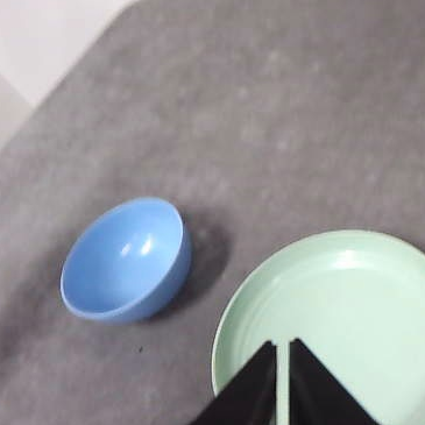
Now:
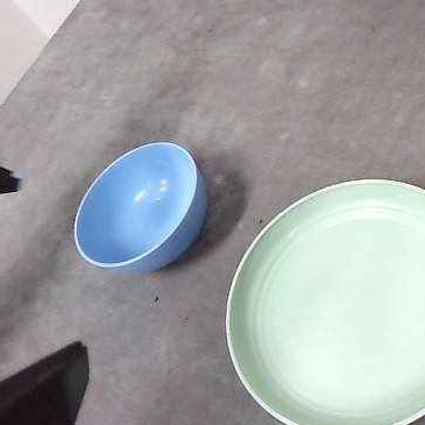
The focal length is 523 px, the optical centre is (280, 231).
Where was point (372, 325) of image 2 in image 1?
[353, 367]
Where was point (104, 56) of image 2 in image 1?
[91, 121]
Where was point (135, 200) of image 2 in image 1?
[122, 253]
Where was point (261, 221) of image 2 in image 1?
[244, 272]
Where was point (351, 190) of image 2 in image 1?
[330, 240]
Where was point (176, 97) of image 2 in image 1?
[162, 158]
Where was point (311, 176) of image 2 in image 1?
[292, 229]
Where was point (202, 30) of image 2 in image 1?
[186, 99]
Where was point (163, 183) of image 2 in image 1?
[149, 236]
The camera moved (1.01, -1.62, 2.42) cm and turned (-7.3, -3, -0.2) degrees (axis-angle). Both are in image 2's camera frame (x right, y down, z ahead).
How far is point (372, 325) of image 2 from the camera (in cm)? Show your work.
Match in image 1: (353, 367)
Lens distortion: small
Corrected for the turn = (353, 367) rotated by (7.3, 3, 0.2) degrees = (379, 299)
Disparity in y = 299 - 325 = -26 px
Pixels from centre = 299 - 231 = 68 px
Depth = (focal length · move down - pixels from centre · move ahead) / disparity = (523 · (-1.62) - 68 · 2.42) / (-26) = (-847.26 - 164.56) / (-26) = -1011.82 / (-26) = 38.9 cm
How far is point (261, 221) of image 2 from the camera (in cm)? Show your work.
Match in image 1: (244, 272)
Lens distortion: small
Corrected for the turn = (244, 272) rotated by (7.3, 3, 0.2) degrees = (271, 205)
Disparity in y = 205 - 221 = -16 px
Pixels from centre = 205 - 231 = -26 px
Depth = (focal length · move down - pixels from centre · move ahead) / disparity = (523 · (-1.62) - (-26) · 2.42) / (-16) = (-847.26 - (-62.92)) / (-16) = -784.34 / (-16) = 49.0 cm
